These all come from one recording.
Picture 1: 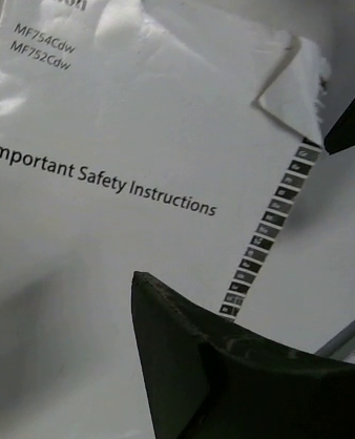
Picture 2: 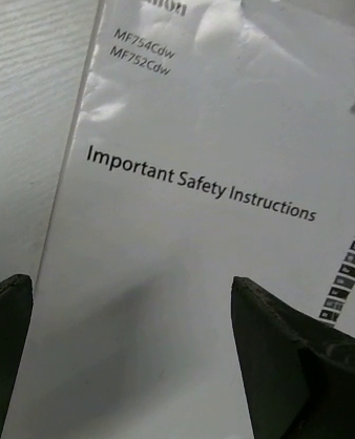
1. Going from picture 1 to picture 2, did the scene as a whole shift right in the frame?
yes
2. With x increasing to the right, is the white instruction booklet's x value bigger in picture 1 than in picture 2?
no
